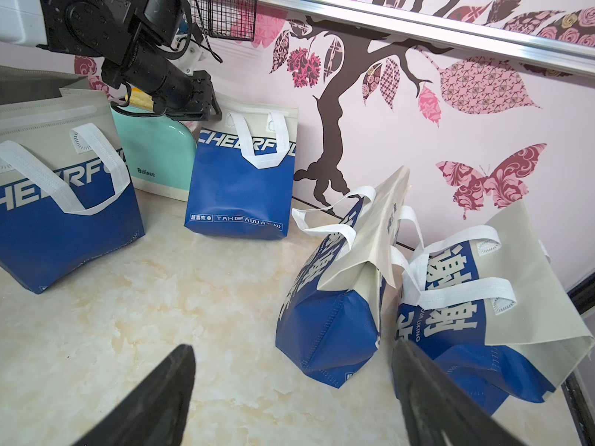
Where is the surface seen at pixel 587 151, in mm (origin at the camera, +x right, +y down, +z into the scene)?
(517, -119, 451)

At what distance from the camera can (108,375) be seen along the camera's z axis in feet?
1.149

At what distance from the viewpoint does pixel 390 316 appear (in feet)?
1.616

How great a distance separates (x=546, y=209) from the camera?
519mm

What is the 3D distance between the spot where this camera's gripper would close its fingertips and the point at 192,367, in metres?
0.040

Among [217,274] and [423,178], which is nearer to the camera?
[217,274]

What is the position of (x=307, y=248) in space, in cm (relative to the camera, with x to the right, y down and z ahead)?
(2.2, 5.4, 58.5)

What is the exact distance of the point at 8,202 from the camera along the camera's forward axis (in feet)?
1.055

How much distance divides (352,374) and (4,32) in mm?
535

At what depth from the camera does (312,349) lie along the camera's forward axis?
1.132 ft

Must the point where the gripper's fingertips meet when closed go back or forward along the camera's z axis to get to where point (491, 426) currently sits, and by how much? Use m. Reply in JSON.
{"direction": "back", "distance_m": 0.036}

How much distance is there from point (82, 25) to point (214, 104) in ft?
0.734

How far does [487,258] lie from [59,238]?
0.627 metres

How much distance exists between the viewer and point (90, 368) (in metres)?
0.352

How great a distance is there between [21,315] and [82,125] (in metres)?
0.291

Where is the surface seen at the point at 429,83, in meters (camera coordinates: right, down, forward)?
(0.261, -0.259, 0.491)

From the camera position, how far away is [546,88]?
0.431m

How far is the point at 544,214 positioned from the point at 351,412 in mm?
535

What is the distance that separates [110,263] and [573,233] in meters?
0.922

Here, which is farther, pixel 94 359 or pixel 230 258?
pixel 230 258

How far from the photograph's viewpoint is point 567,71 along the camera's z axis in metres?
0.401

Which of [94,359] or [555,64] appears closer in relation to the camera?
[94,359]

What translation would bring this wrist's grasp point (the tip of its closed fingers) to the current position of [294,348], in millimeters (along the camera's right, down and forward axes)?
(-4, 120, 269)

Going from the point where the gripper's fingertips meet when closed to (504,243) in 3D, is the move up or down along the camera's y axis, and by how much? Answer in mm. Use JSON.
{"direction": "up", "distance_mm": 23}

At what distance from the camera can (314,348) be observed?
0.342 m

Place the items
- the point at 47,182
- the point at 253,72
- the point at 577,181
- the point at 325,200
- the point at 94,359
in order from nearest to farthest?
the point at 47,182 → the point at 94,359 → the point at 577,181 → the point at 253,72 → the point at 325,200

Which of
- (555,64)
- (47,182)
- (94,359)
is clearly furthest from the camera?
(555,64)
